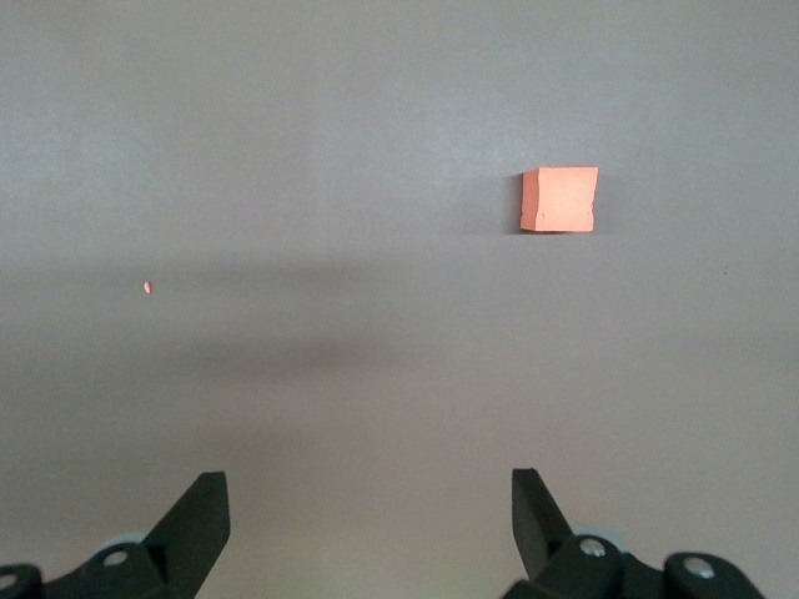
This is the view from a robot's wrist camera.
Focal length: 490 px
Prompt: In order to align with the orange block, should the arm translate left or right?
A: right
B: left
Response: A

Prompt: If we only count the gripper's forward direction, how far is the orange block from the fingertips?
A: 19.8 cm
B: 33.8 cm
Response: B

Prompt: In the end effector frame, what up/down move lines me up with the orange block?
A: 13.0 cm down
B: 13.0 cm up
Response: B

